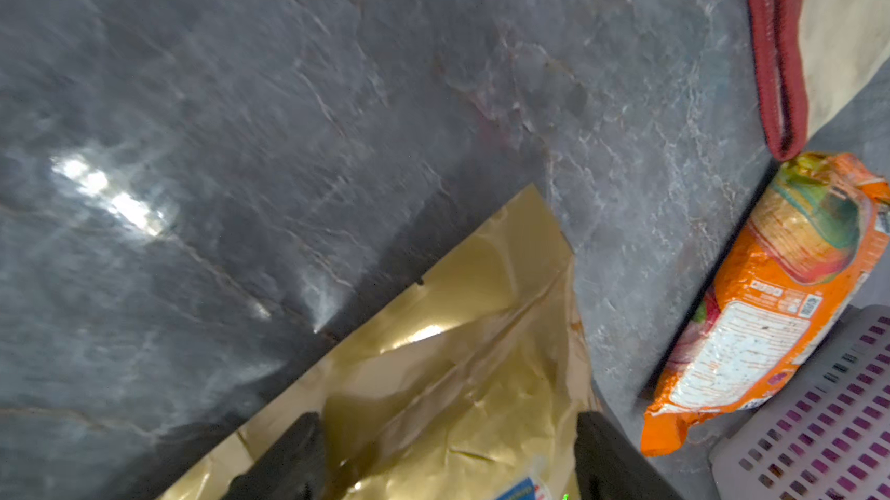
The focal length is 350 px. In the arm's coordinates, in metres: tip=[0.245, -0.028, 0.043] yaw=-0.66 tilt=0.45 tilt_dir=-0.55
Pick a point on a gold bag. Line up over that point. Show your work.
Gold bag: pixel (449, 462)
Where the gripper would land: (446, 430)
Gap right in the image ≈ -0.002 m
Gap up in the image ≈ -0.005 m
Image right, in the arm's axes = (cos(yaw), sin(yaw)) = (cos(-0.66), sin(-0.66)) = (0.790, -0.613)
Image up, in the arm's axes = (-sin(yaw), cos(yaw)) = (0.613, 0.790)
Move = gap right × image right + gap up × image up = -0.002 × (0.790, -0.613) + (-0.005) × (0.613, 0.790) = (-0.005, -0.003) m
Goal = tip + move = (0.245, -0.028) + (-0.005, -0.003) = (0.240, -0.031) m
Distance to move = √((-0.005)² + (-0.003)²) = 0.006 m
Already lined up (within 0.02 m)? 0.006 < 0.02, so yes
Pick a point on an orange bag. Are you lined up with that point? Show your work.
Orange bag: pixel (810, 244)
Where the gripper would land: (446, 430)
Gap right in the image ≈ 0.186 m
Gap up in the image ≈ 0.013 m
Image right, in the arm's axes = (cos(yaw), sin(yaw)) = (cos(-0.66), sin(-0.66)) = (0.790, -0.613)
Image up, in the arm's axes = (-sin(yaw), cos(yaw)) = (0.613, 0.790)
Move = gap right × image right + gap up × image up = 0.186 × (0.790, -0.613) + 0.013 × (0.613, 0.790) = (0.155, -0.104) m
Goal = tip + move = (0.245, -0.028) + (0.155, -0.104) = (0.400, -0.132) m
Distance to move = √(0.155² + (-0.104)²) = 0.187 m
Lined up (within 0.02 m)? 0.187 ≥ 0.02, so no
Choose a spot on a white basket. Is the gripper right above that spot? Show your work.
White basket: pixel (827, 473)
Where the gripper would land: (446, 430)
Gap right in the image ≈ 0.271 m
Gap up in the image ≈ -0.155 m
Image right, in the arm's axes = (cos(yaw), sin(yaw)) = (cos(-0.66), sin(-0.66)) = (0.790, -0.613)
Image up, in the arm's axes = (-sin(yaw), cos(yaw)) = (0.613, 0.790)
Move = gap right × image right + gap up × image up = 0.271 × (0.790, -0.613) + (-0.155) × (0.613, 0.790) = (0.119, -0.289) m
Goal = tip + move = (0.245, -0.028) + (0.119, -0.289) = (0.364, -0.317) m
Distance to move = √(0.119² + (-0.289)²) = 0.313 m
Lined up (within 0.02 m)? 0.313 ≥ 0.02, so no
